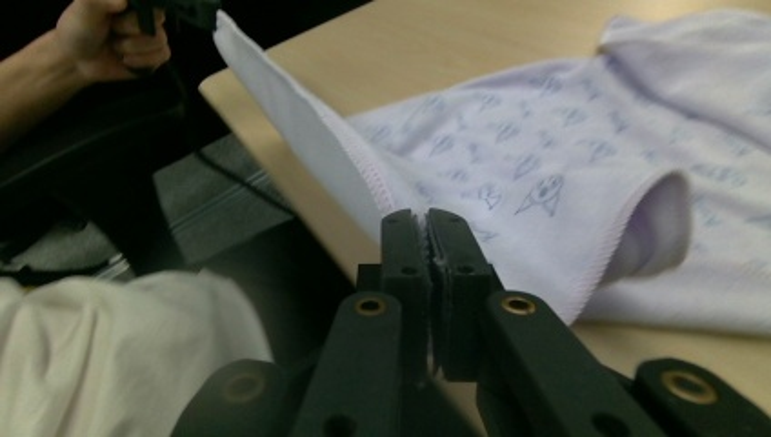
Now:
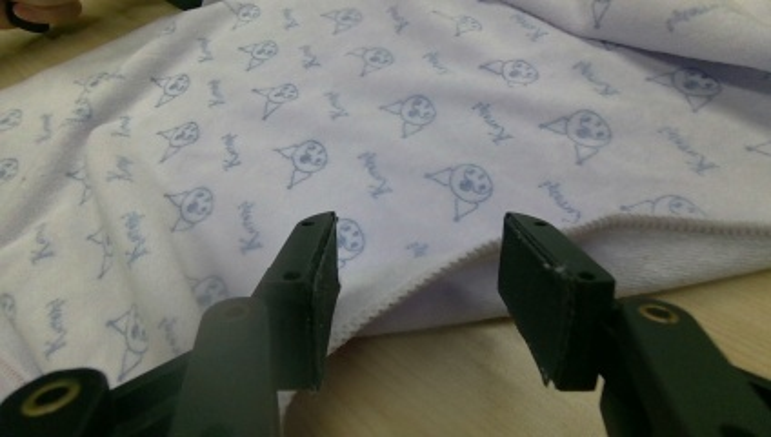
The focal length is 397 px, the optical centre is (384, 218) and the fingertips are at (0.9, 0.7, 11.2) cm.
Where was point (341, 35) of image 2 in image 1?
[570, 127]
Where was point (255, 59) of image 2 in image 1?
[502, 134]
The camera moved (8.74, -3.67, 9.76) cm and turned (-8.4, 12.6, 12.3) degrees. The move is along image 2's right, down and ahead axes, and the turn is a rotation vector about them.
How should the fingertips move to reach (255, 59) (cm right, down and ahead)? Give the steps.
In image 1: (502, 134)
Lens distortion: small
With the camera's turn undone = (502, 134) rotated by (8.4, -12.6, -12.3) degrees = (388, 61)
Shift in x = 388 − 255 = 133 px
Pixels from centre = 388 − 384 = 4 px
Depth = (focal length × move right − pixels from centre × move ahead) ÷ shift = (397 × 8.74 − 4 × 9.76) ÷ 133 = (3469.78 − 39.04) ÷ 133 = 3430.74 ÷ 133 = 25.8 cm
Right of the camera = (x − centre x) × depth ÷ focal length = (255 − 384) × 25.8 ÷ 397 = -8.4 cm
Down from the camera = (y − centre y) × depth ÷ focal length = (59 − 218) × 25.8 ÷ 397 = -10.3 cm
Offset = (right, down, depth) − fingertips = (-8.4, -10.3, 25.8) − (0.9, 0.7, 11.2) = (-9.3, -11.0, 14.6) cm
Between the fingers? no
